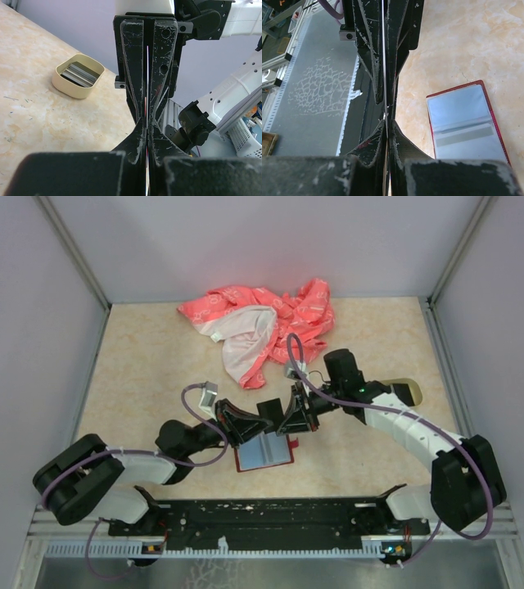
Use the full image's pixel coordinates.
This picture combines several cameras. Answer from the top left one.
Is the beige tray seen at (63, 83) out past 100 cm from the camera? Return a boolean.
False
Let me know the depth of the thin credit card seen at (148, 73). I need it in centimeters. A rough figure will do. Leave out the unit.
18
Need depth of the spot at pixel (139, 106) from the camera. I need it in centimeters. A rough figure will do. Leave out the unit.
17
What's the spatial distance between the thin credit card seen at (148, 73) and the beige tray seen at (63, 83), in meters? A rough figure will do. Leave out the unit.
0.32
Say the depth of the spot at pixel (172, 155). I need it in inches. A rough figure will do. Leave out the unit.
3
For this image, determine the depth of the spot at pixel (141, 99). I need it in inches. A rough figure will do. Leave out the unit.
7
